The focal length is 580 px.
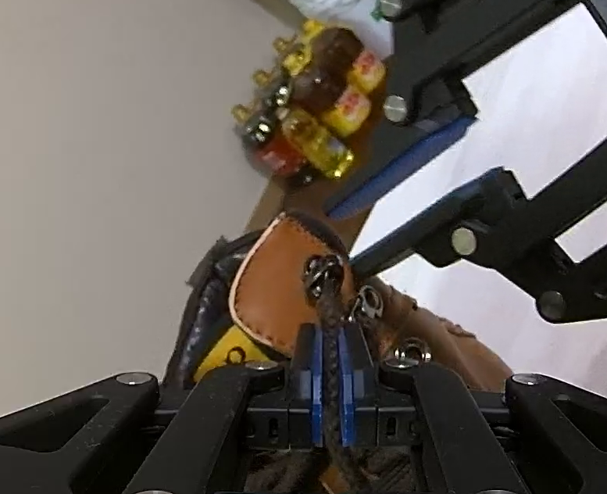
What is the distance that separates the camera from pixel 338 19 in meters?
2.05

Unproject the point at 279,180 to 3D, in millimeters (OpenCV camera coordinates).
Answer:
(-88, -240, 2114)

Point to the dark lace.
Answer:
(328, 304)

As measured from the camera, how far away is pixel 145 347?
1.88m

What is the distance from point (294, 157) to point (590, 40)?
1.59 meters

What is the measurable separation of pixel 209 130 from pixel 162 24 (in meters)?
0.41

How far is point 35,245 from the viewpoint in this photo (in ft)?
5.42

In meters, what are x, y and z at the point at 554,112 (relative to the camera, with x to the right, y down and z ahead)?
(0.185, -0.096, 0.399)

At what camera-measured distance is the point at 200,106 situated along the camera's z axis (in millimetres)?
1995

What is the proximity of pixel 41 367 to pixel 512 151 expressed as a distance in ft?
5.37

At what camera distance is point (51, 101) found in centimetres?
166.7

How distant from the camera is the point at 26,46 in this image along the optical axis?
5.252 ft

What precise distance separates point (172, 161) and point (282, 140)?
37.8cm

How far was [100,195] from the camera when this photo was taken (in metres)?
1.78

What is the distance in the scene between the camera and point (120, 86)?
5.942 ft
